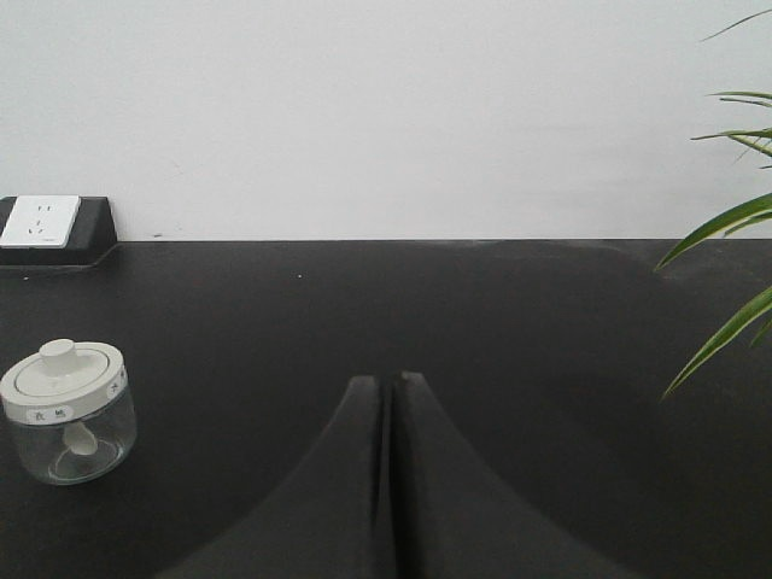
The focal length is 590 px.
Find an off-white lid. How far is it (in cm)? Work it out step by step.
Pixel: (63, 382)
Opposite edges: (52, 341), (72, 420)
Apparent span = √((72 - 52)² + (420 - 341)²) = 81 px
Physical span ≈ 6.0 cm
Depth = focal length · physical span / apparent span = 590 · 6.0 / 81 = 43.7 cm
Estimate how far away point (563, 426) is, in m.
0.505
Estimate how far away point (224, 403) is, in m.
0.530
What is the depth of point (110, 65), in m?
0.781
